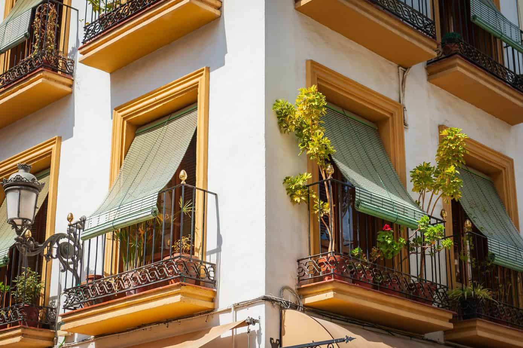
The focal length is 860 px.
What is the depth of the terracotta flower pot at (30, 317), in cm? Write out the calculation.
Endpoints: (29, 305), (29, 326)
Real size: about 27.2 cm
Size in pixels = 326 - 305 = 21 px
Distance from the camera = focal length * real size / size in pixels = 860 * 27.2 / 21 = 1113.9 cm
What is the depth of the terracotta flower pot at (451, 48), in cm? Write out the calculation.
Endpoints: (442, 48), (459, 48)
Real size: about 24.2 cm
Size in pixels = 459 - 442 = 17 px
Distance from the camera = focal length * real size / size in pixels = 860 * 24.2 / 17 = 1224.2 cm
